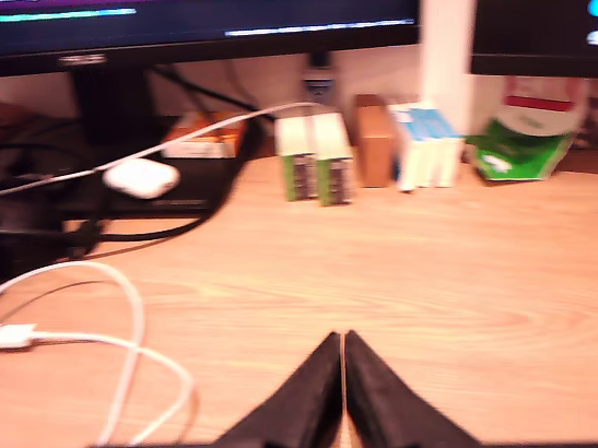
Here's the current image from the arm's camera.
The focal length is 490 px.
| extra depth of the spot at pixel <504, 403> over the spot at pixel <333, 423> | 160 mm. |
| range to the spot at pixel <174, 1> | 458 mm. |
| proximity winner the spot at pixel <270, 302> vs the spot at pixel <370, 175> | The spot at pixel <270, 302>. |
| the spot at pixel <472, 107> observed depth | 576 mm. |
| the spot at pixel <235, 0> camera range | 466 mm. |
| Distance (the spot at pixel <333, 423>, the spot at pixel <472, 107>) | 541 mm. |
